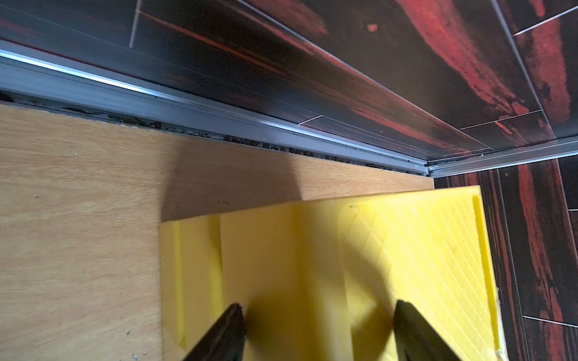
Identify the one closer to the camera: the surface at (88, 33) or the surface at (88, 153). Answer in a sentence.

Comparing how far the surface at (88, 33) and the surface at (88, 153) are from the camera, the nearer is the surface at (88, 33).

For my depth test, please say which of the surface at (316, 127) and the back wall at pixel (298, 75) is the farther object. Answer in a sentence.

Of the surface at (316, 127) and the back wall at pixel (298, 75), the one sitting further away is the surface at (316, 127).

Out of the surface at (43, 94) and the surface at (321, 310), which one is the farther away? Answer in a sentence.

Depth comparison of the surface at (43, 94) and the surface at (321, 310): the farther is the surface at (43, 94).

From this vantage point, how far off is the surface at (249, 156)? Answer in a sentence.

The depth of the surface at (249, 156) is 12.3 inches.

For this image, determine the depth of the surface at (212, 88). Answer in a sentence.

As far as I can tell, the surface at (212, 88) is 10.7 inches from the camera.

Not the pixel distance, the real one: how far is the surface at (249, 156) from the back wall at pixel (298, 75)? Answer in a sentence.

In the real scene, the surface at (249, 156) and the back wall at pixel (298, 75) are separated by 4.6 inches, point to point.

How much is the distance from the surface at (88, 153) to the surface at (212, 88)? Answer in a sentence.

The distance separating the surface at (88, 153) and the surface at (212, 88) is roughly 4.8 inches.

